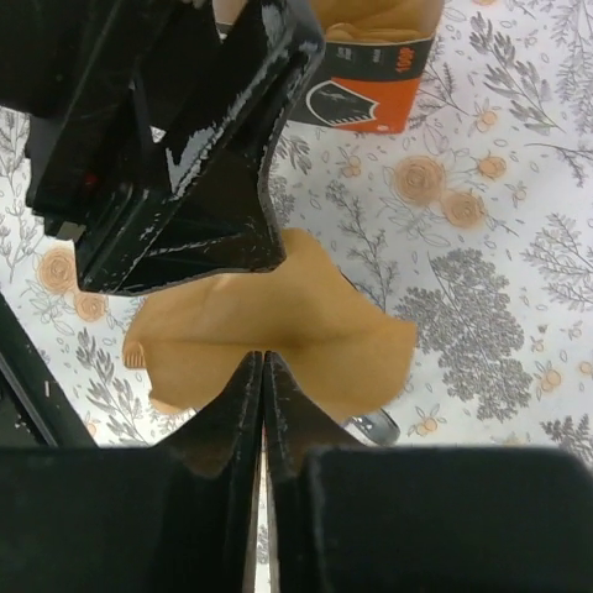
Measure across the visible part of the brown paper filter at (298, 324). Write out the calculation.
True size ≈ 11.9 cm
Endpoints: (138, 315), (415, 331)
Apparent size = √((415 - 138)² + (331 - 315)²) = 277 px
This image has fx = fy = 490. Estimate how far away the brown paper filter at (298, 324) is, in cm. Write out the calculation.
Distance = focal length · true size / apparent size = 490 · 11.9 / 277 = 21.1 cm
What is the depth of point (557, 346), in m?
0.356
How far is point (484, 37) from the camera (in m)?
0.373
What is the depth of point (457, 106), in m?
0.373
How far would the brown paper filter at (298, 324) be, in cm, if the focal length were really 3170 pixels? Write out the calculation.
Distance = focal length · true size / apparent size = 3170 · 11.9 / 277 = 136.2 cm
